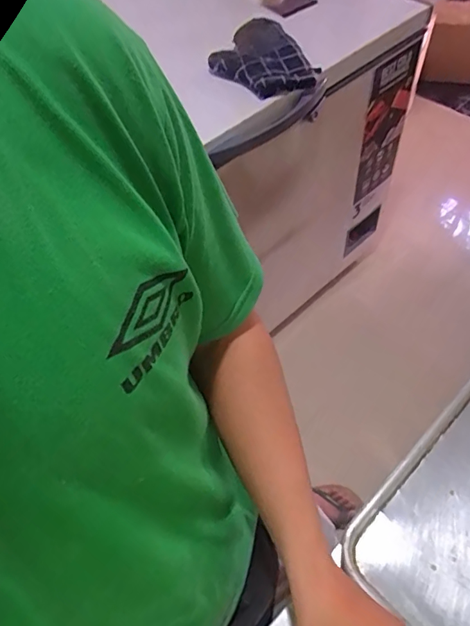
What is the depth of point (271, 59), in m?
1.03
